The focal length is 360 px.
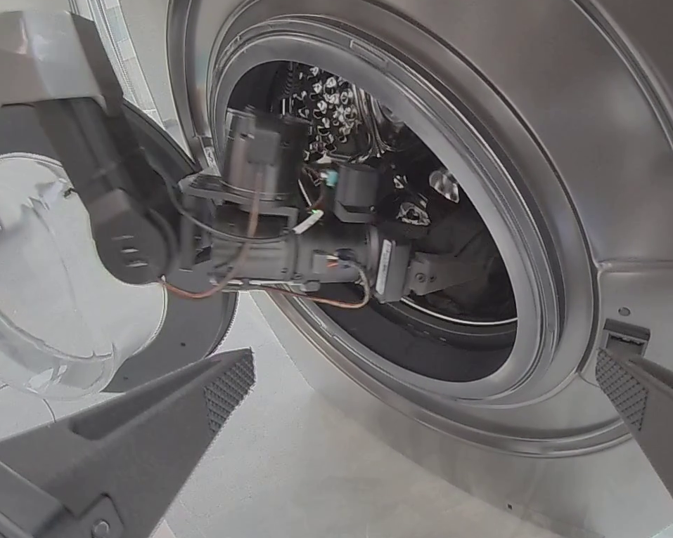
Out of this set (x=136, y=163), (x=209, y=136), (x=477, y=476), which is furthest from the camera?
(x=477, y=476)

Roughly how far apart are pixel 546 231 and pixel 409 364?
25.1 cm

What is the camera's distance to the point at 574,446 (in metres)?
0.227

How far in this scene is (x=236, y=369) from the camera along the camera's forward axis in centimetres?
10.5

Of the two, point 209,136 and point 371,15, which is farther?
point 209,136

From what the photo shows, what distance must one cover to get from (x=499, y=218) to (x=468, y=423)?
258mm

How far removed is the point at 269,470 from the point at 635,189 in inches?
28.48

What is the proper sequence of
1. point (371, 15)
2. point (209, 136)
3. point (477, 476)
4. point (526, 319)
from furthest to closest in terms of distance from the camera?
1. point (477, 476)
2. point (209, 136)
3. point (526, 319)
4. point (371, 15)

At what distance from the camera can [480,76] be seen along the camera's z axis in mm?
108

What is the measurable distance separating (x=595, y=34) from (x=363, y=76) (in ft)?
0.328

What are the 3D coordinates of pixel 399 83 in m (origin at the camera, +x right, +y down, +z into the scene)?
(0.024, -0.075, 0.136)

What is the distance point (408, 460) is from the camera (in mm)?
592

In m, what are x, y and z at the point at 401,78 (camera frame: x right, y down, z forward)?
(0.025, -0.077, 0.133)

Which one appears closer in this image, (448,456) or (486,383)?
(486,383)

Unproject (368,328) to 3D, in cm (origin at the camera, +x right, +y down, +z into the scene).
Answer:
(3.3, 6.5, 40.8)

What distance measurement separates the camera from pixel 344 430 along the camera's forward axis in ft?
2.215

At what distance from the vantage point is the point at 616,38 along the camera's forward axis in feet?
0.215

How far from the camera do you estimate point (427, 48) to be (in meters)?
0.115

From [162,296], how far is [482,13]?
0.438 metres

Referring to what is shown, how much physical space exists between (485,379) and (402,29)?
0.237m

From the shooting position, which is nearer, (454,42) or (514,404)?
(454,42)

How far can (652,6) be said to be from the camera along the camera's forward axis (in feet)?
0.174

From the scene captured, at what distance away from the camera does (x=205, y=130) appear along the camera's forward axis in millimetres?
337
